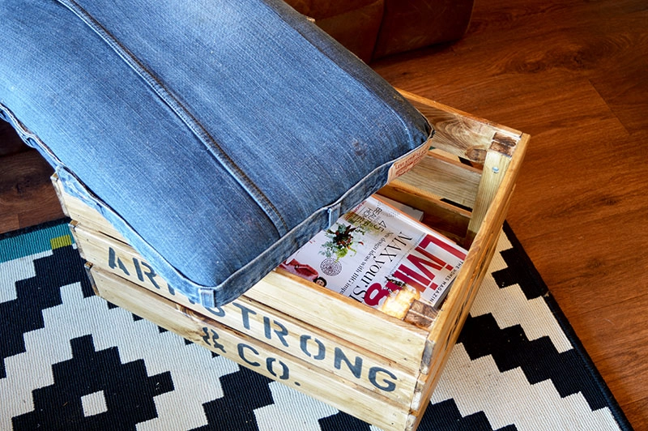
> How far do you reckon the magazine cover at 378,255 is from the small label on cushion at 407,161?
roughly 0.16 metres
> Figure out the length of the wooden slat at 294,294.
roughly 0.43 metres
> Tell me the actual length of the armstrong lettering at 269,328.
roughly 0.39 metres
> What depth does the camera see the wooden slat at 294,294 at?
roughly 1.20 metres
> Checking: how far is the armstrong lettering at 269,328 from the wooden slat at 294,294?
roughly 0.10 metres
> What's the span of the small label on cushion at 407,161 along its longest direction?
roughly 0.07 metres
